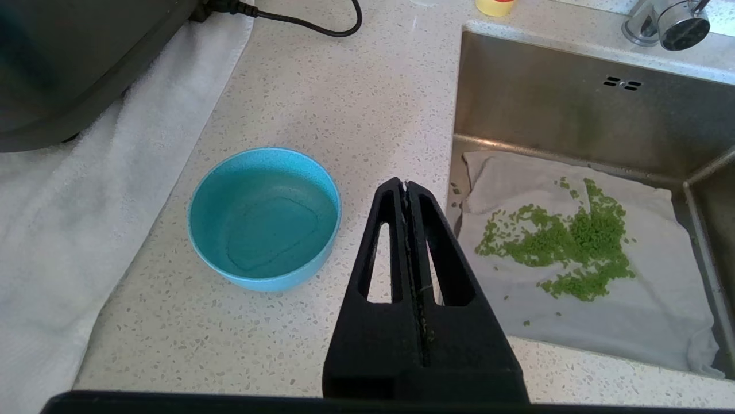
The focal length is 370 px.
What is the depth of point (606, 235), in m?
0.58
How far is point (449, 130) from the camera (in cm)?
39.0
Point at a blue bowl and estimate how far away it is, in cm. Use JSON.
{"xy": [263, 217], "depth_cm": 31.6}
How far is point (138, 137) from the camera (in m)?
0.35
